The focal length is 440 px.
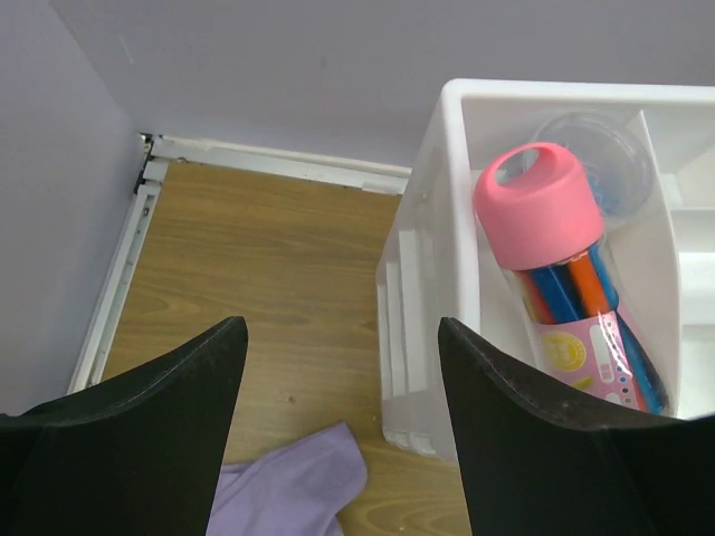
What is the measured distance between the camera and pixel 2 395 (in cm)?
34.8

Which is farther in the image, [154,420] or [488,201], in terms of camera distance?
[488,201]

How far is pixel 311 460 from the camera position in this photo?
1.201 ft

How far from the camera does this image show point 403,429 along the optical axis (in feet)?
1.02

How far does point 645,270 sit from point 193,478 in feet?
0.68

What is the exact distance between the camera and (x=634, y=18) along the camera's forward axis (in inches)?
11.50

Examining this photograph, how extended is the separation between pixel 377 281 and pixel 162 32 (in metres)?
0.29

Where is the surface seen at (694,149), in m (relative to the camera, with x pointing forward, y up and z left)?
(0.241, 0.069, -0.186)

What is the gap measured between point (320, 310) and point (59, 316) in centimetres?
24.2

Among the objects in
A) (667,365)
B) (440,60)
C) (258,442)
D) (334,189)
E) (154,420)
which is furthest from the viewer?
(334,189)

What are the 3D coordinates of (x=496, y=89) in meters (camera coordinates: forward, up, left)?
(0.199, 0.084, -0.062)

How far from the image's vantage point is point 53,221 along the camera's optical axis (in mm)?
376

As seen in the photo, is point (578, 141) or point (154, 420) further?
point (578, 141)

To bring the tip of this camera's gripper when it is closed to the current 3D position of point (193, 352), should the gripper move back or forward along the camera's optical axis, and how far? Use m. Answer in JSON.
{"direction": "back", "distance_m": 0.039}

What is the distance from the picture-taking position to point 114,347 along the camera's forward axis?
406 millimetres

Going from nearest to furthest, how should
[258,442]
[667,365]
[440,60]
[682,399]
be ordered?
[667,365] < [682,399] < [440,60] < [258,442]

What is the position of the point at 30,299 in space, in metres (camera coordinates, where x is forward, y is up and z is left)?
(0.364, -0.022, 0.277)

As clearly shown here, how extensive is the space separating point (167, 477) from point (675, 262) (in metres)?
0.21

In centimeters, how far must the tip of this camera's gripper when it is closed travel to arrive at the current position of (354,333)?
28.0

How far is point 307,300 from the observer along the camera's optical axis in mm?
432

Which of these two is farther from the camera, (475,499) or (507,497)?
(475,499)

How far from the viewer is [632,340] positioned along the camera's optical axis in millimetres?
173

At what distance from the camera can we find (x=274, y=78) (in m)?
0.39

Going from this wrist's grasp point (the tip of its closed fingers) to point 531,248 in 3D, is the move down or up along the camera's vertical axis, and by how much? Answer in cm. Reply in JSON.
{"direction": "up", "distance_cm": 2.8}

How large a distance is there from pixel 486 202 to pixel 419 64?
0.776ft

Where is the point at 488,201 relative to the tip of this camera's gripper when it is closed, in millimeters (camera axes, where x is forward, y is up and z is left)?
(18, 46, -55)

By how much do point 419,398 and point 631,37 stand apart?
0.954 ft
